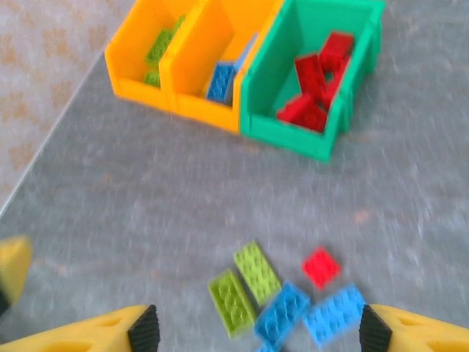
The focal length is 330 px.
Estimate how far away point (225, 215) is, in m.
0.419
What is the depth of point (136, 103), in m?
0.534
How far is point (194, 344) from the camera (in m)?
0.379
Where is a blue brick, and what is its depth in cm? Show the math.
Position in the image: (338, 312)
Edge pixels: (309, 331), (363, 297)
Apparent size = √((363 − 309)² + (331 − 297)²) = 64 px
Physical size ≈ 6.3 cm
Depth = focal length × physical size ÷ apparent size = 330 × 6.3 ÷ 64 = 32.5 cm
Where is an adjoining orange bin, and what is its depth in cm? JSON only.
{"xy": [224, 27], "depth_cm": 48.4}
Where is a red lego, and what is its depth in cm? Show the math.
Position in the image: (319, 266)
Edge pixels: (310, 256), (331, 279)
Apparent size = √((331 − 310)² + (279 − 256)²) = 31 px
Physical size ≈ 3.2 cm
Depth = focal length × physical size ÷ apparent size = 330 × 3.2 ÷ 31 = 34.1 cm
